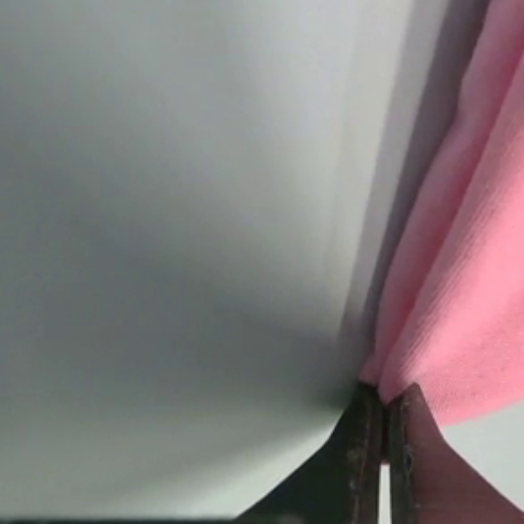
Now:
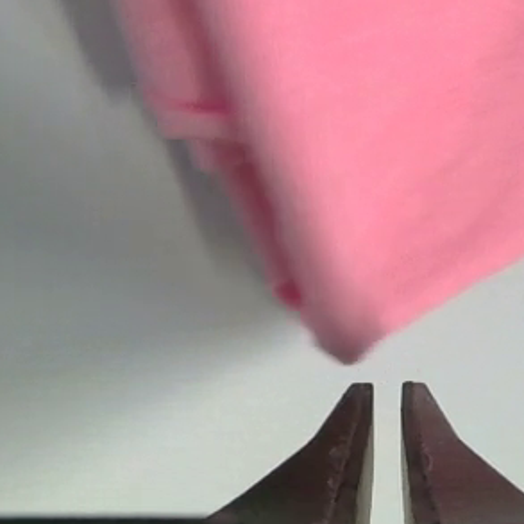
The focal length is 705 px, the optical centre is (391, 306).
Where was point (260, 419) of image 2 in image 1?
hidden
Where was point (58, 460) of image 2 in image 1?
out of view
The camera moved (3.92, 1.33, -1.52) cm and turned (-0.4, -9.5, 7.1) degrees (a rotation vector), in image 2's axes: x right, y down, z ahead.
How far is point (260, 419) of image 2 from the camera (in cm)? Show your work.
Match in image 1: hidden, so can't triangulate
Depth ≈ 17.6 cm
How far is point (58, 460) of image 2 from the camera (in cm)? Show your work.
Match in image 1: out of view, so can't triangulate
Depth ≈ 14.5 cm
